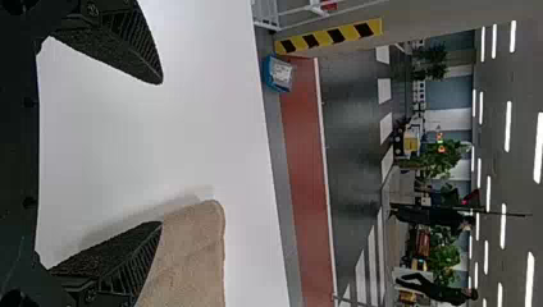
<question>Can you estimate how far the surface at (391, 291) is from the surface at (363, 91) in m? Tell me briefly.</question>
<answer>Just about 5.28 m.</answer>
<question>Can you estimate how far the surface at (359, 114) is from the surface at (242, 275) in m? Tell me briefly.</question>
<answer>Just about 4.40 m.</answer>
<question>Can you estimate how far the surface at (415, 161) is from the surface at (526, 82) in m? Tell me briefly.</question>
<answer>Just about 3.19 m.</answer>
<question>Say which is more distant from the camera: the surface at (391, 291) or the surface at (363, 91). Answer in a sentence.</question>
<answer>That would be the surface at (391, 291).</answer>
